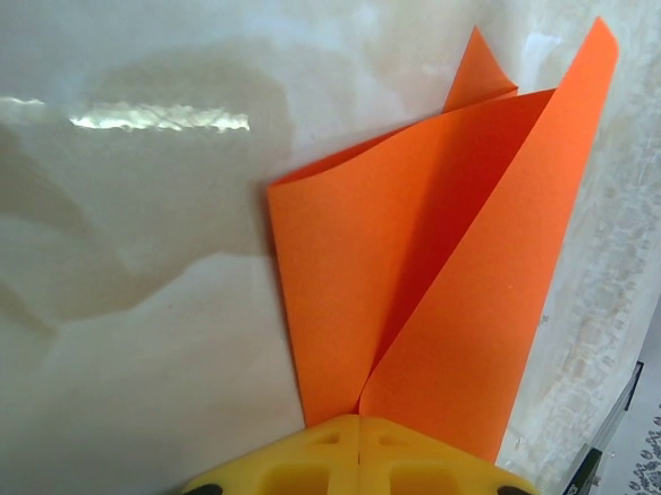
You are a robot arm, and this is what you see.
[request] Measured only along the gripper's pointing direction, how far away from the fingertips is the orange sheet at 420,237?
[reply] 14 mm.
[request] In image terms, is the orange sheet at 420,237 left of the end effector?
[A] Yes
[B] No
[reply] [B] No
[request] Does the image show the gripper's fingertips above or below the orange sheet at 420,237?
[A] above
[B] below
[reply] [B] below
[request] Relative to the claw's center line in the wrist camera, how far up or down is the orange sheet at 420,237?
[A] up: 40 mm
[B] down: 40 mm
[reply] [A] up: 40 mm
